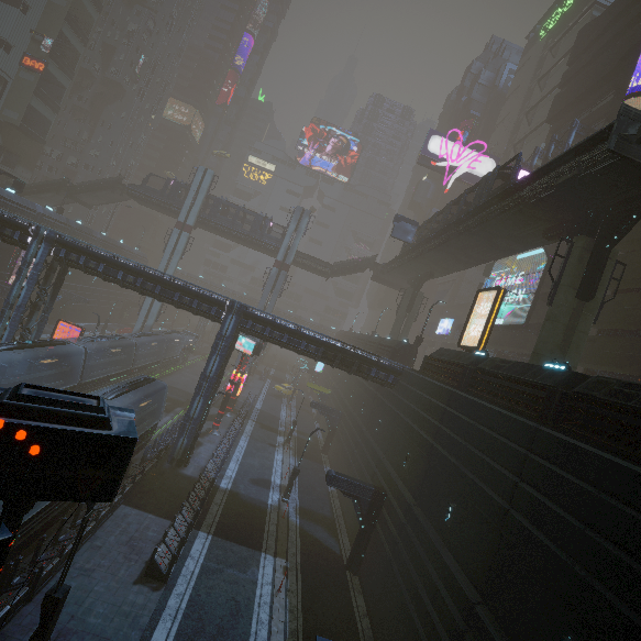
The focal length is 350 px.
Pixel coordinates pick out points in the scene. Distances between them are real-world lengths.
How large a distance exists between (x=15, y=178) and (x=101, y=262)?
25360 mm

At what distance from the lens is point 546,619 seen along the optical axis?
30.1 feet

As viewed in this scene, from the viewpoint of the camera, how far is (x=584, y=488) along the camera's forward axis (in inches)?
365

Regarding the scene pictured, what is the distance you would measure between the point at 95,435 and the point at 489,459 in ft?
42.8

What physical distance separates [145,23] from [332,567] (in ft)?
295

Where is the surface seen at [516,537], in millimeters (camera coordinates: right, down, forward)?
(5900, 6540, 10747)

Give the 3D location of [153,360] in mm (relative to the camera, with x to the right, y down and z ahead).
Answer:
(-19629, 4639, 41059)

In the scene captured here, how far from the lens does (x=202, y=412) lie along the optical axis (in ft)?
79.9

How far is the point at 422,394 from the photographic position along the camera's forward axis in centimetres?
2087

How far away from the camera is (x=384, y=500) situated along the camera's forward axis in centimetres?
2025

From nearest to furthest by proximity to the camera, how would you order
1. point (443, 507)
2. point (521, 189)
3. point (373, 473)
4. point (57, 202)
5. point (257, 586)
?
point (443, 507) < point (257, 586) < point (521, 189) < point (373, 473) < point (57, 202)

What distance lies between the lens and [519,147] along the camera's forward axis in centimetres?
5823

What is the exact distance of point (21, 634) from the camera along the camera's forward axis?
11.0m

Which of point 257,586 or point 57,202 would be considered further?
point 57,202

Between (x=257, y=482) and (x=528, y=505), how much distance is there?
66.4 feet

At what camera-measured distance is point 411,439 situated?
20.0m

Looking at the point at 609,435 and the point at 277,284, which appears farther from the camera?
the point at 277,284

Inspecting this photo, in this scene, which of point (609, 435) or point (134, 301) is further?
point (134, 301)

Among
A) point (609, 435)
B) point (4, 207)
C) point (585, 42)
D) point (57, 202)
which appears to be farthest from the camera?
point (57, 202)

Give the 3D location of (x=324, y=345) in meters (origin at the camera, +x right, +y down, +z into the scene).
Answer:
(0.29, 1.78, 24.74)

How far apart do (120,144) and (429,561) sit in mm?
83500

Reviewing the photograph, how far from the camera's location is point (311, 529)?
23040 mm

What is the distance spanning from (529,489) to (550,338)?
886cm
